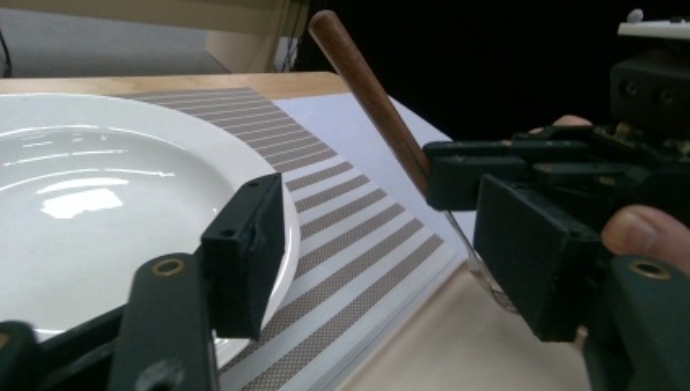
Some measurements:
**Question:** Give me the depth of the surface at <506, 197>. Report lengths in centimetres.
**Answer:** 9.3

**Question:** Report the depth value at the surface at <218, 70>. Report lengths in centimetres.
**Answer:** 204.6

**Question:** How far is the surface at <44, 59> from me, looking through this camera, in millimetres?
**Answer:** 1552

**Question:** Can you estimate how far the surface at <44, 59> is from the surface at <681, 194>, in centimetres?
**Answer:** 211.7

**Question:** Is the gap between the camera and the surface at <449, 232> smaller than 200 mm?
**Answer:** Nope.

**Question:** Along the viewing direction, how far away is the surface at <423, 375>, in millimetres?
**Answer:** 204

